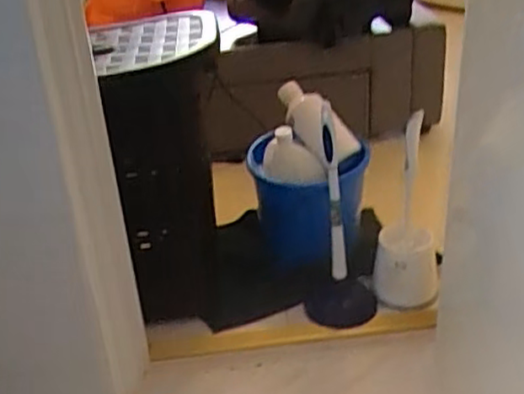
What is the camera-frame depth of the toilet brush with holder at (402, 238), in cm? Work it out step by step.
Edge pixels: (409, 119), (424, 306)
Real size across the line of sight: about 36.4 cm
Size in pixels = sqrt((424 - 409)^2 + (306 - 119)^2) = 188 px
Focal length: about 670 px
Distance = focal length * real size / size in pixels = 670 * 36.4 / 188 = 129.7 cm
